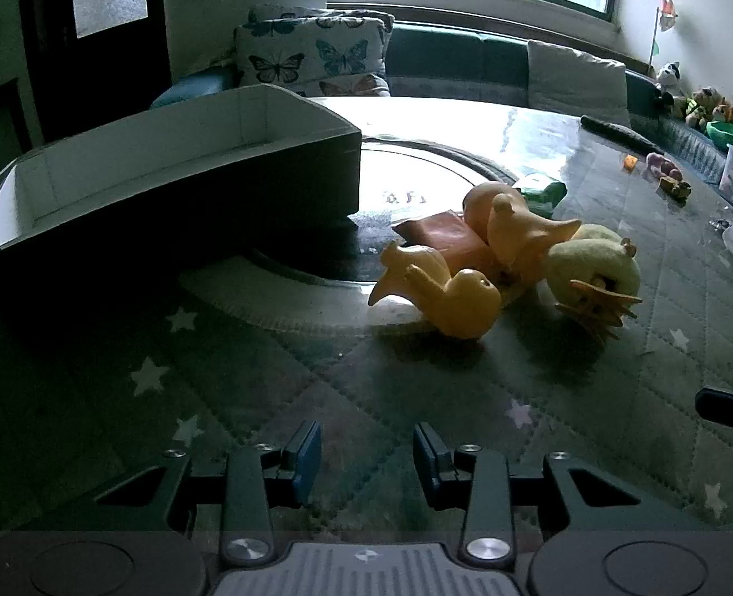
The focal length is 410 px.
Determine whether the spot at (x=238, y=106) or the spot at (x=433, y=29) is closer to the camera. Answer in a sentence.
In this photo, of the spot at (x=238, y=106) and the spot at (x=433, y=29), the one closer to the camera is the spot at (x=238, y=106).
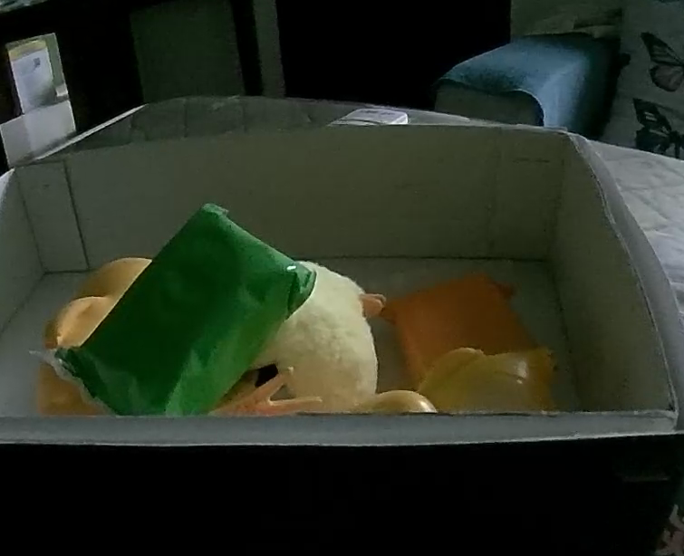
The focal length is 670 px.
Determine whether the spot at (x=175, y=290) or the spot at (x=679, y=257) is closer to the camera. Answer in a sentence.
In this photo, of the spot at (x=175, y=290) and the spot at (x=679, y=257), the one closer to the camera is the spot at (x=175, y=290).
